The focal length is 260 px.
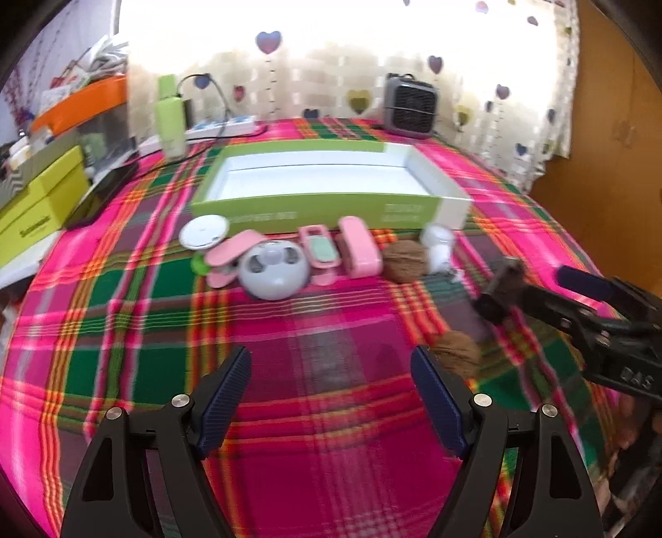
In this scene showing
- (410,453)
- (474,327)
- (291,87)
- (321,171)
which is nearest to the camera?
(410,453)

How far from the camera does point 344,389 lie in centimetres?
12.1

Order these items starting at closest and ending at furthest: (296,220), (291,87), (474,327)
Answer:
1. (474,327)
2. (296,220)
3. (291,87)

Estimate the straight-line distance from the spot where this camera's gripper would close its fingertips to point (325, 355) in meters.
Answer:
0.006

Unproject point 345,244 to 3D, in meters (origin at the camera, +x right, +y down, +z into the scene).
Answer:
(0.010, -0.024, 0.168)

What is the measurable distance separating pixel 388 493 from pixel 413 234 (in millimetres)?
191

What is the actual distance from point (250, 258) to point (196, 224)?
0.160 feet

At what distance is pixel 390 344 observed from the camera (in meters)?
0.14

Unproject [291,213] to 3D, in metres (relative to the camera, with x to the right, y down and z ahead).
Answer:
(-0.029, -0.051, 0.185)

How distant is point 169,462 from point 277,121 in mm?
610

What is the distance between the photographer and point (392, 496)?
82 millimetres

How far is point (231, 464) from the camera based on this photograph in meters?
0.09

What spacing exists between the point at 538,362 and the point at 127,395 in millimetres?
266

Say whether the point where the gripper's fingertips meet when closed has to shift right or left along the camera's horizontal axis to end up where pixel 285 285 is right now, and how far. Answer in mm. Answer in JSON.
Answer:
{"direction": "left", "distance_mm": 27}

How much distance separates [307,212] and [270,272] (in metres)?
0.06

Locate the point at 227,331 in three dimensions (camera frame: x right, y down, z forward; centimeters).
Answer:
(-6.0, 2.9, 13.8)

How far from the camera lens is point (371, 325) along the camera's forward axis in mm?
147

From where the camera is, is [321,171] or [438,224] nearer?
[438,224]

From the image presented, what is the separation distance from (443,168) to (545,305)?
311 mm

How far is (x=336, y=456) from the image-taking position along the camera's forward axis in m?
0.10

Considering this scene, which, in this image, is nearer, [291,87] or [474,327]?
[474,327]

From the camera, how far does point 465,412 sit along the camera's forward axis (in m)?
0.06

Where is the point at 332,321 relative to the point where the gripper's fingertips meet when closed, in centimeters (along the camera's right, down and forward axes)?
(0.2, -1.1, 1.7)

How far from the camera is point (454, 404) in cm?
6.9

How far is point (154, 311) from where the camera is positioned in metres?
0.14

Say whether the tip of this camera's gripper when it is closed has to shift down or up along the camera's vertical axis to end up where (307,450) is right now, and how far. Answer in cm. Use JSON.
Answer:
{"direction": "down", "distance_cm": 4.2}
